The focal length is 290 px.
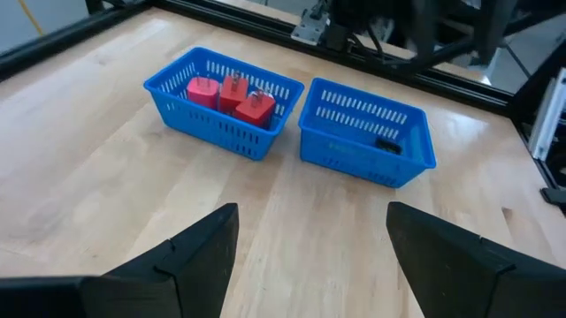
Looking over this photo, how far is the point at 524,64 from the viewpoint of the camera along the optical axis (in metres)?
2.839

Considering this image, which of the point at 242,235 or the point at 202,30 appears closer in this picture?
the point at 242,235

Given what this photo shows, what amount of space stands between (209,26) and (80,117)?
0.311 metres

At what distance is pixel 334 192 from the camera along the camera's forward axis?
0.322 m

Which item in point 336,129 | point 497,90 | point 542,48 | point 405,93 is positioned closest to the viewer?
point 336,129

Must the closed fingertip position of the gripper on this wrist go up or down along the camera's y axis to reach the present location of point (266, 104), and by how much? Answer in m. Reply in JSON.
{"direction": "up", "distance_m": 0.081}

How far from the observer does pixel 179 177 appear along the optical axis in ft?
0.968

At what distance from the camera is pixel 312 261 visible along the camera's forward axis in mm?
261

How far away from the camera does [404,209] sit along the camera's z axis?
0.313 ft

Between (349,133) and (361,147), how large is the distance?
0.306 ft

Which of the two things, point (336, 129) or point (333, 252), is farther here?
point (336, 129)

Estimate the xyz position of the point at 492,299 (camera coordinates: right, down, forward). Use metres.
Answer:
(0.043, 0.029, 0.059)

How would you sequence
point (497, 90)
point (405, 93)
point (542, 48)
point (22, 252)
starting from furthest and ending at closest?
point (542, 48) → point (497, 90) → point (405, 93) → point (22, 252)

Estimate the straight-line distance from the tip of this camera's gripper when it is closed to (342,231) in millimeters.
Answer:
192

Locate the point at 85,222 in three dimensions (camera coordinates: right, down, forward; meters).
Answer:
(-0.172, 0.052, 0.244)

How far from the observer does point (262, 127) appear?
1.046ft

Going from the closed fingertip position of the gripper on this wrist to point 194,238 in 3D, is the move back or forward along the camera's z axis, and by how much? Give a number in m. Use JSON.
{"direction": "back", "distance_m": 0.035}

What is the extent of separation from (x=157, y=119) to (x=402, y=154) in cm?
31.3

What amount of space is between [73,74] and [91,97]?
5.6 centimetres

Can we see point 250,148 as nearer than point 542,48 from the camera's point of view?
Yes

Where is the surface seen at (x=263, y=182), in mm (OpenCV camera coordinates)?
(-23, 22, 313)

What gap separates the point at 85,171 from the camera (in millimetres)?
278

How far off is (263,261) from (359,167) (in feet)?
0.503

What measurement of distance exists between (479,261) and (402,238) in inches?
1.28

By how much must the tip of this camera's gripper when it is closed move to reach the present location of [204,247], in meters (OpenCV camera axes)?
(-0.031, 0.003, -0.036)

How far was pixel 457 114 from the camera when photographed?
49.8 cm

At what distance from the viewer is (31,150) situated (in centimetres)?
28.2
